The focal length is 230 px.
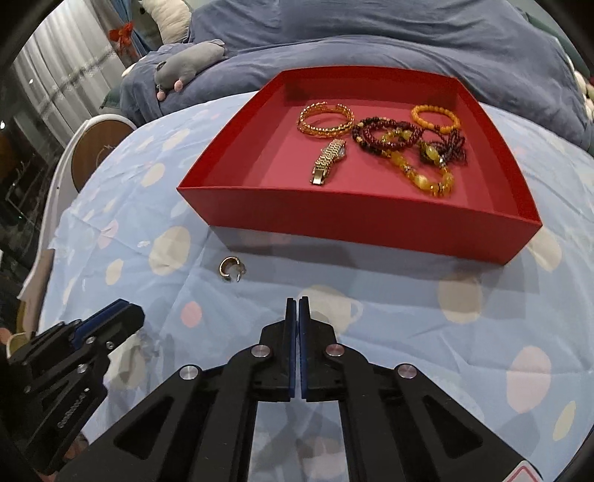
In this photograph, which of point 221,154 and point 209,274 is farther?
point 221,154

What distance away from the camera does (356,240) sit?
0.146 metres

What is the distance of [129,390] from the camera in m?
0.124

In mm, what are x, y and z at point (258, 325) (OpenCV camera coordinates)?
(-25, 47, 136)

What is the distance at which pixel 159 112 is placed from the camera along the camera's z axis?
827 millimetres

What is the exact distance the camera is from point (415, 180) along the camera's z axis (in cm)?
16.0

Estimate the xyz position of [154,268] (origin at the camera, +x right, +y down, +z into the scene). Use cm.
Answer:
(-13.0, 1.8, 18.0)

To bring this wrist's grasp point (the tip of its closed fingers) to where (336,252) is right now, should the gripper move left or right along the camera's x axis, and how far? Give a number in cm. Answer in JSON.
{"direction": "right", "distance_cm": 2.4}

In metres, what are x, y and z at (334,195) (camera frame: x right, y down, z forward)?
(0.018, -0.027, 0.113)

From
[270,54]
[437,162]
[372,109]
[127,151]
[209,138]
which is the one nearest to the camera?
[437,162]

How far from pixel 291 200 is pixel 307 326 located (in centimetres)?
6.9

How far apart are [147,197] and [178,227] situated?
0.104 metres

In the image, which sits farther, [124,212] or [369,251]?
[124,212]

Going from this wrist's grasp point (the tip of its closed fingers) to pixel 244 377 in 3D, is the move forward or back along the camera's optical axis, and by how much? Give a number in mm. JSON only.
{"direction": "back", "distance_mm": 67}

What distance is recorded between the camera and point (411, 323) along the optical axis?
0.378 feet

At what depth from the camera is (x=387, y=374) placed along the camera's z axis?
0.223 feet

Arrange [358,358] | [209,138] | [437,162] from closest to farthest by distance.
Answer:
[358,358] → [437,162] → [209,138]

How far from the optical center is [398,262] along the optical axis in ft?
0.445

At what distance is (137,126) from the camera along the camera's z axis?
892 millimetres

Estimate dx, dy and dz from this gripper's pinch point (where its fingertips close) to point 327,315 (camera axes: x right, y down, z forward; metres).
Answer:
(0.016, 0.002, 0.001)

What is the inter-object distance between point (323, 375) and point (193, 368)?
0.044 metres

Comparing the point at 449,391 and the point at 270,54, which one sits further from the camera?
the point at 270,54

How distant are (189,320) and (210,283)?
0.032m

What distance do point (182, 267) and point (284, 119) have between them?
0.213 metres

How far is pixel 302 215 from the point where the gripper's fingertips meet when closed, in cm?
5.7

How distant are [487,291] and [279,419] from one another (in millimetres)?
149

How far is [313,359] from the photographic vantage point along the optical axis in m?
0.076
